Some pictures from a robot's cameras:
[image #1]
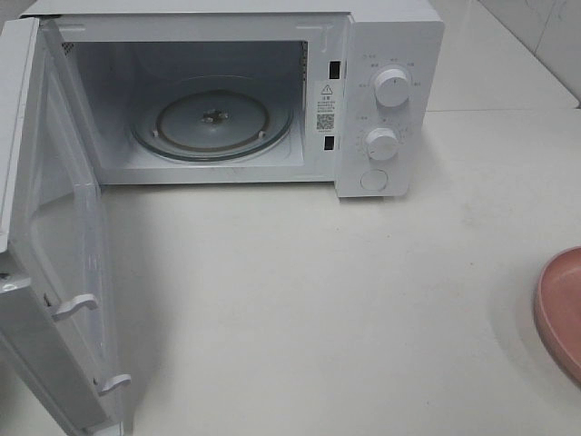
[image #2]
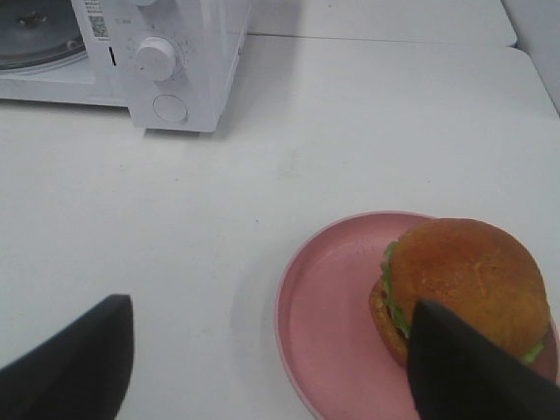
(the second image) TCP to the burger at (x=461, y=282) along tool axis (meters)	0.16
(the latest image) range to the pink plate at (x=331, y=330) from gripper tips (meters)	0.26
